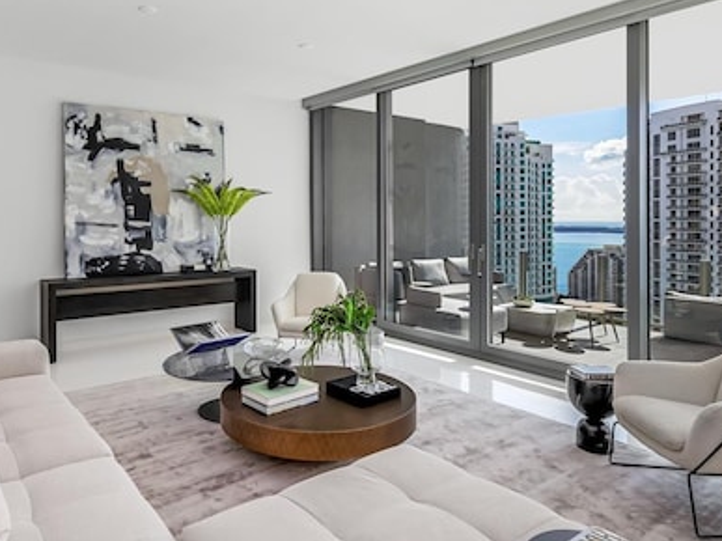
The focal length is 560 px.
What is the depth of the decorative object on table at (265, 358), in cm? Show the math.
Endpoints: (231, 355), (299, 355)
Actual size ~ 40.4 cm
Apparent size = 299 - 231 = 68 px
Depth = focal length * actual size / apparent size = 560 * 40.4 / 68 = 332.7 cm
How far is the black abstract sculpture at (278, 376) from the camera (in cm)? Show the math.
Endpoints: (264, 374), (298, 375)
Actual size ~ 18.0 cm
Apparent size = sqrt((298 - 264)**2 + (375 - 374)**2) = 34 px
Depth = focal length * actual size / apparent size = 560 * 18.0 / 34 = 296.5 cm
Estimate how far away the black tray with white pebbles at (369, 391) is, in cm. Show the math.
Endpoints: (325, 388), (399, 395)
Actual size ~ 39.4 cm
Apparent size = sqrt((399 - 325)**2 + (395 - 388)**2) = 74 px
Depth = focal length * actual size / apparent size = 560 * 39.4 / 74 = 298.2 cm
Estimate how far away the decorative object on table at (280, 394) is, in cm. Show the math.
Endpoints: (241, 400), (319, 393)
Actual size ~ 39.7 cm
Apparent size = sqrt((319 - 241)**2 + (400 - 393)**2) = 78 px
Depth = focal length * actual size / apparent size = 560 * 39.7 / 78 = 285.0 cm
